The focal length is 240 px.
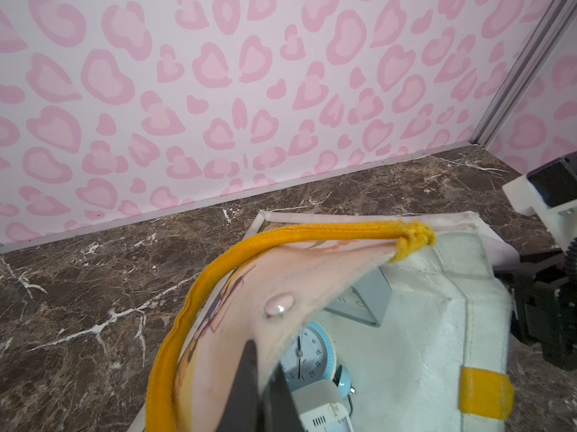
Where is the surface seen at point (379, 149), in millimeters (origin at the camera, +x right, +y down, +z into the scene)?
(215, -151, 618)

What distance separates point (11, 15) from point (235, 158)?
1.162 ft

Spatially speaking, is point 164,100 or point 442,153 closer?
point 164,100

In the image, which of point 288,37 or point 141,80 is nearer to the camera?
point 141,80

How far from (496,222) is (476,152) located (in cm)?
21.6

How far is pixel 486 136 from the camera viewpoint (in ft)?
2.183

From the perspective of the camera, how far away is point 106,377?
0.299 m

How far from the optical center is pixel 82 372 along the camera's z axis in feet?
0.987

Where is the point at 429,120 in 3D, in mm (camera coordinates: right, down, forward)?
(322, -209, 606)

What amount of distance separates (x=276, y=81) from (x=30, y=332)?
55.3 centimetres

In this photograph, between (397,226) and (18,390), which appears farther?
(18,390)

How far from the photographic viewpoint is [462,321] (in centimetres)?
25.1

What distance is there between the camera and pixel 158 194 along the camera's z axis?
491 mm

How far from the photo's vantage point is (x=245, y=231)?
46.3 centimetres

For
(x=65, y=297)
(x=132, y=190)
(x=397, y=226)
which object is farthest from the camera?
(x=132, y=190)

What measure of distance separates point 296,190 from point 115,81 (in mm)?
372

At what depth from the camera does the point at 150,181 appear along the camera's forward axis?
0.467 meters

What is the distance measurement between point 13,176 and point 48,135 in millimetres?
110

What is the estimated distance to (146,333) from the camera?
0.338 meters

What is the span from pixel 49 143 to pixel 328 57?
494 millimetres

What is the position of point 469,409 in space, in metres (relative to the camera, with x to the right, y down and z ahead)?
(0.158, 0.161, 0.236)

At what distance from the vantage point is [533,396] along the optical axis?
322mm

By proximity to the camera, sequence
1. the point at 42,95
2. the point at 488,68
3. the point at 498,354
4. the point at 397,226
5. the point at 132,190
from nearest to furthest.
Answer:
the point at 397,226 → the point at 498,354 → the point at 42,95 → the point at 132,190 → the point at 488,68
